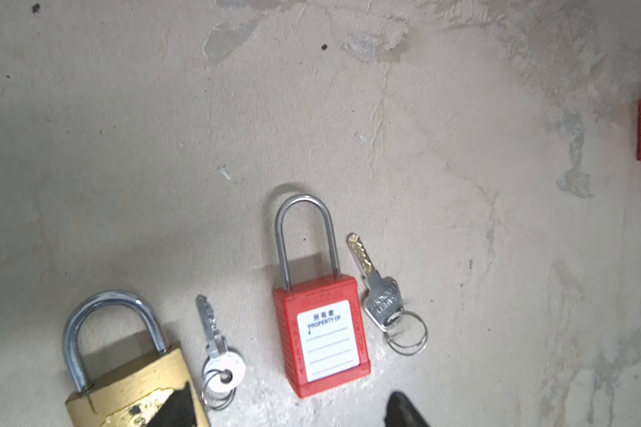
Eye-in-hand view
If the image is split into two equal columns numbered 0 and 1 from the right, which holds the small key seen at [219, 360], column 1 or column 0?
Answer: column 1
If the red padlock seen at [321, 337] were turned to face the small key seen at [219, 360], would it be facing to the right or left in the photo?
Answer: left
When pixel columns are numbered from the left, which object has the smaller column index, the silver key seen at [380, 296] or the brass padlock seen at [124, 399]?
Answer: the brass padlock
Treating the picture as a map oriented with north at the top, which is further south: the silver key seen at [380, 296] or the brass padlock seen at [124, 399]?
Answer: the brass padlock
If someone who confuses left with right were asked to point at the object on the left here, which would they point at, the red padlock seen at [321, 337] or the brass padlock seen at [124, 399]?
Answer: the red padlock
